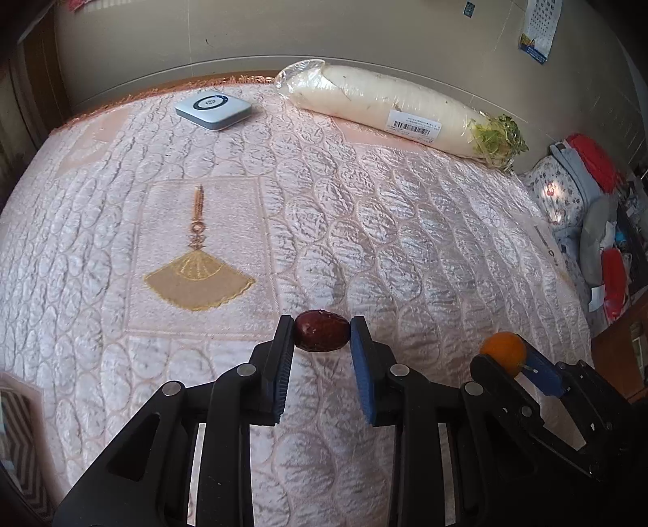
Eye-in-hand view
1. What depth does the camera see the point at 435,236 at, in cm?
roughly 19.2 centimeters
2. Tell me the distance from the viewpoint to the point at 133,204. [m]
roughly 0.163 meters
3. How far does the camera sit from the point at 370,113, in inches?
roughly 8.9 inches
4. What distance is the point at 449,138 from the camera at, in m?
roughly 0.230 meters
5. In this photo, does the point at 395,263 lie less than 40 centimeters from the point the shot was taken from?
yes
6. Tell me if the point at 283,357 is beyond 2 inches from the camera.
yes
